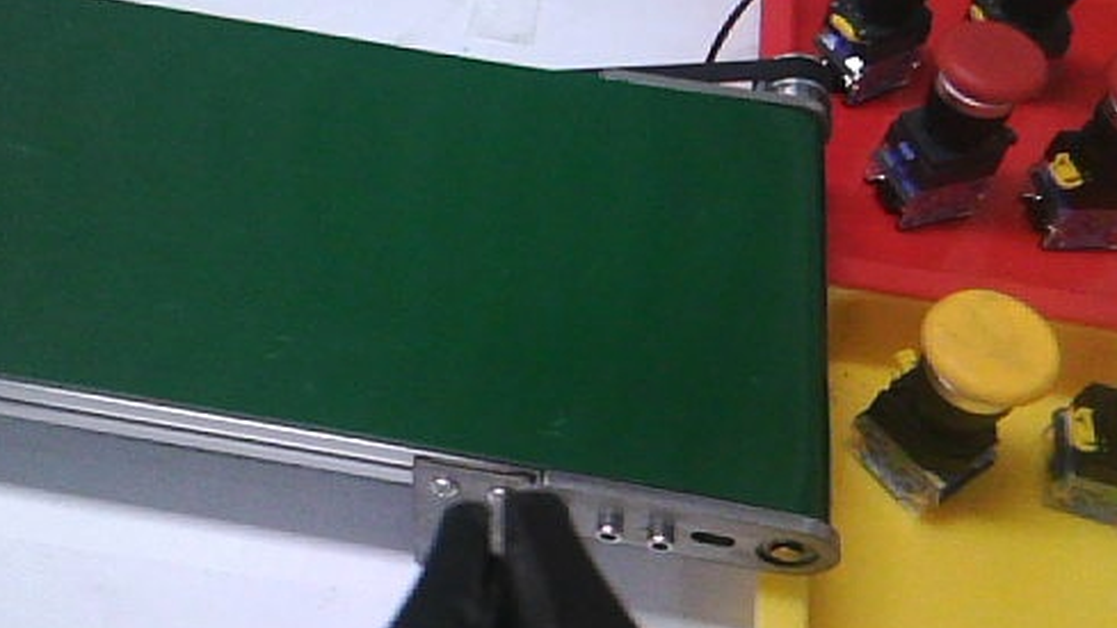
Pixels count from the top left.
The yellow button located at column 990, row 350 should sit in the middle of the final image. Trimming is not allowed, only adding canvas: which side, left or right? right
If the yellow button located at column 990, row 350 were slid sideways to the nearer side edge of the photo, which edge would it reach, left or right? right
